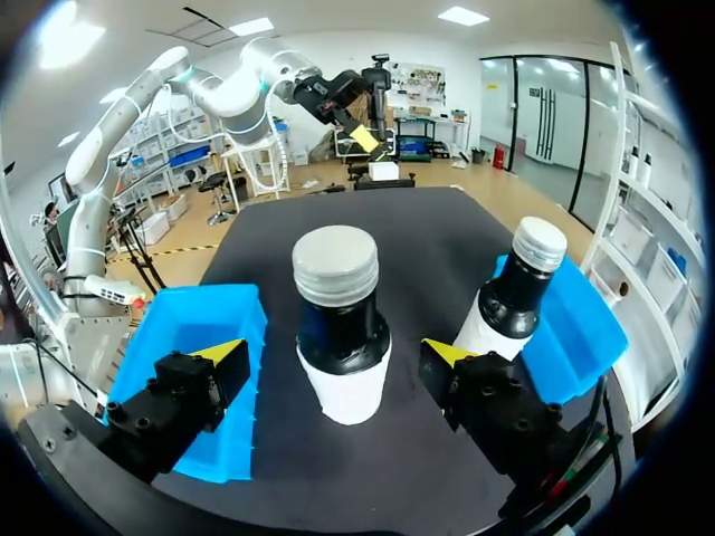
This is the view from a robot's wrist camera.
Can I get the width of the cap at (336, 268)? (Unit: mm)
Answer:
Around 36 millimeters, I'd say.
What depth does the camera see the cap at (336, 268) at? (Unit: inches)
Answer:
3.8 inches from the camera.
